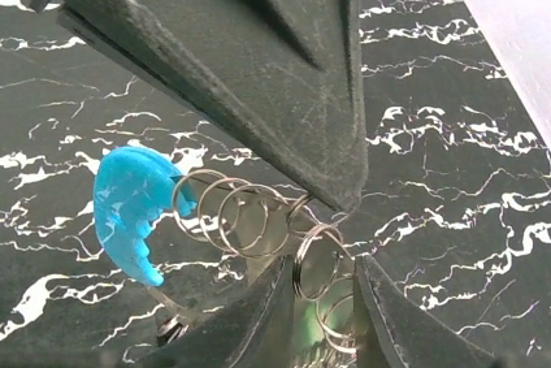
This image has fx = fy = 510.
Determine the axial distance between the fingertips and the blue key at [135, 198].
approx. 2.4 centimetres
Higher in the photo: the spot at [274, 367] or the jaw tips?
the jaw tips
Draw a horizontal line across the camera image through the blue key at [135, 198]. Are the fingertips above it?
no
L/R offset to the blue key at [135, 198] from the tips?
6.0 centimetres left
